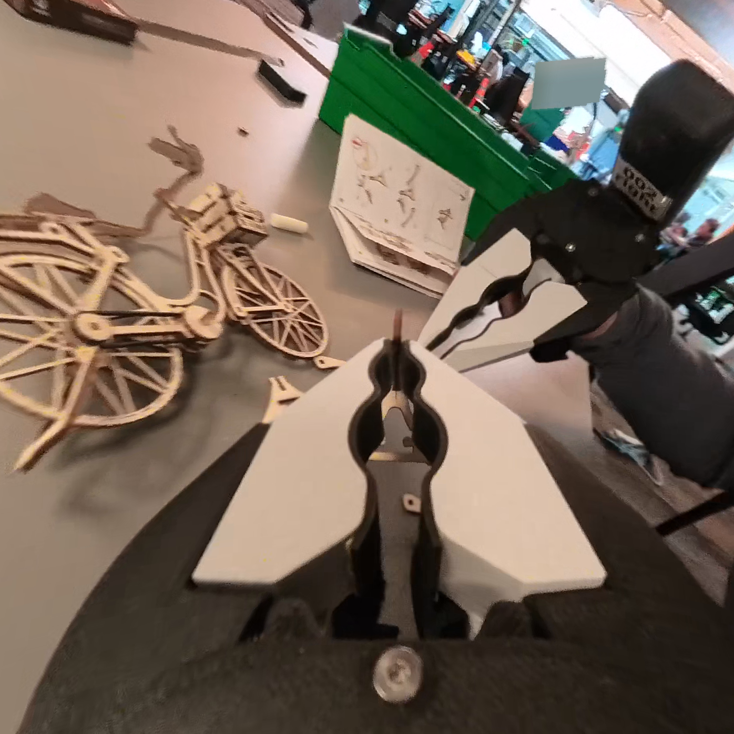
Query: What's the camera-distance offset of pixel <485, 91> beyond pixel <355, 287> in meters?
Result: ~3.79 m.
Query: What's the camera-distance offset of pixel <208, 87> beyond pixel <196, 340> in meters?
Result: ~0.26 m.
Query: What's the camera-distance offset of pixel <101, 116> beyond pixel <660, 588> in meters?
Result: ~0.25 m.
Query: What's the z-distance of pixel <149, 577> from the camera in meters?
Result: ~0.07 m.
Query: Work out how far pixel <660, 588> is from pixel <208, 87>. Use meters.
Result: ~0.53 m.
